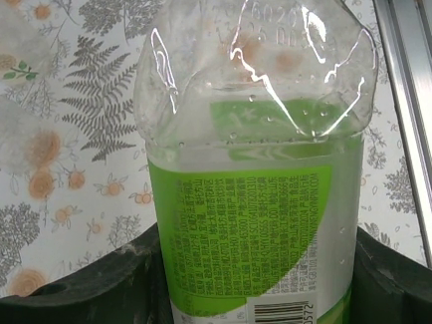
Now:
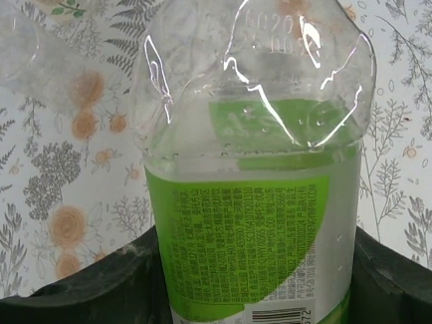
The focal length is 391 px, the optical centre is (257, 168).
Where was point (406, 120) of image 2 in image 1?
hidden
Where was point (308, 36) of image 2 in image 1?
moved
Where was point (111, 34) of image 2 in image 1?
[65, 93]
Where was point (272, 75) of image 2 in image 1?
moved
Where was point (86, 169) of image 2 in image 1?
[45, 229]
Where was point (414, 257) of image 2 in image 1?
hidden
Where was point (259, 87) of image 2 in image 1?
moved
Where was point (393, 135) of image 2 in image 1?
hidden
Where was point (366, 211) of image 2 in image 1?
hidden
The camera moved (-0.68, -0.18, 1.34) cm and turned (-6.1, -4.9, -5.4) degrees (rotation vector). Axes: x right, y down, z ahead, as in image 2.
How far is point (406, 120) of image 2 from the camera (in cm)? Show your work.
Same point in image 1: hidden, so can't triangulate
Depth by eye ≈ 34.9 cm
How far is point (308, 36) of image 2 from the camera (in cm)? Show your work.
Same point in image 1: it moved, so can't triangulate
Depth by eye ≈ 8.0 cm
